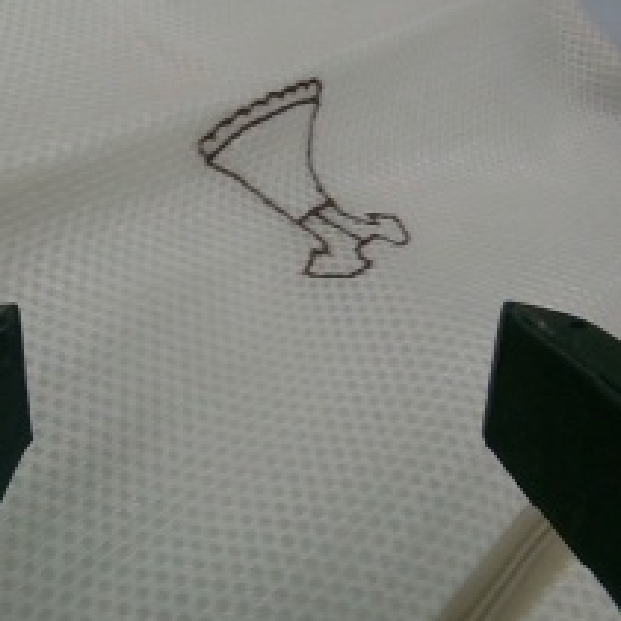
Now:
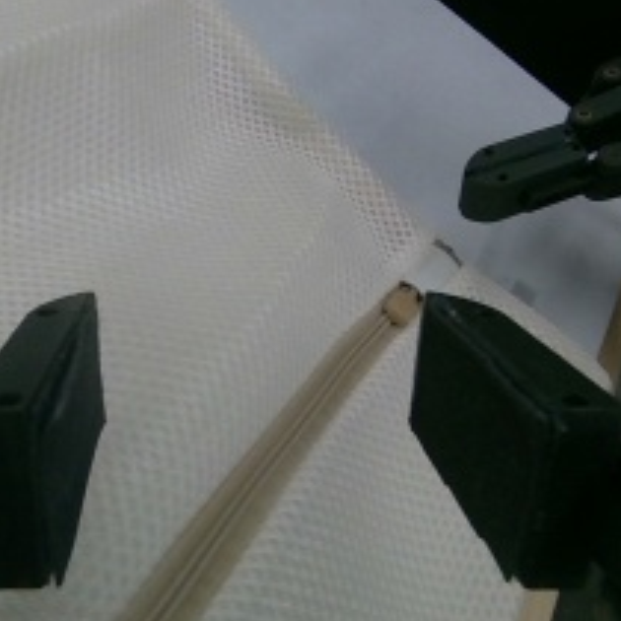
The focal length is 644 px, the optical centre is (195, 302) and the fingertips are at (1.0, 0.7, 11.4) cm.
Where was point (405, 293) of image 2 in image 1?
out of view
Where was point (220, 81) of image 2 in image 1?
[568, 61]
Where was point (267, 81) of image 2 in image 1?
[608, 60]
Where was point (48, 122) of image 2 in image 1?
[445, 83]
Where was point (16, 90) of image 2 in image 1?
[424, 54]
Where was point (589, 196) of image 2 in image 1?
out of view
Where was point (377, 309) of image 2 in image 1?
out of view
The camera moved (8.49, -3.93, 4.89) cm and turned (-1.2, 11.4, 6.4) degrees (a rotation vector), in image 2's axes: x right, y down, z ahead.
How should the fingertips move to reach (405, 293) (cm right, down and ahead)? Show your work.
Same point in image 1: out of view, so can't triangulate
Depth ≈ 24.5 cm
Right of the camera = (x - centre x) × depth / focal length = (405 - 195) × 24.5 / 644 = 8.0 cm
Down from the camera = (y - centre y) × depth / focal length = (293 - 302) × 24.5 / 644 = -0.3 cm
From the fingertips = (right, down, depth) - fingertips = (8.0, -0.3, 24.5) - (1.0, 0.7, 11.4) = (7.0, -1.0, 13.1) cm
If I closed now, would that point be between the fingertips? no
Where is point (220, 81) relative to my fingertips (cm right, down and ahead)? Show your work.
Same point in image 1: (568, 61)
Lens distortion: small
With the camera's turn undone = (568, 61) rotated by (1.2, -11.4, -6.4) degrees = (389, 36)
Parallax in x = 389 - 220 = 169 px
Pixels from centre = 389 - 195 = 194 px
Depth = (focal length × move right - pixels from centre × move ahead) / parallax = (644 × 8.49 - 194 × 4.89) / 169 = (5467.56 - 948.66) / 169 = 4518.9 / 169 = 26.7 cm
Right of the camera = (x - centre x) × depth / focal length = (220 - 195) × 26.7 / 644 = 1.0 cm
Down from the camera = (y - centre y) × depth / focal length = (81 - 302) × 26.7 / 644 = -9.2 cm
From the fingertips = (right, down, depth) - fingertips = (1.0, -9.2, 26.7) - (1.0, 0.7, 11.4) = (0.0, -9.9, 15.3) cm
If I closed now, would that point be between the fingertips? no
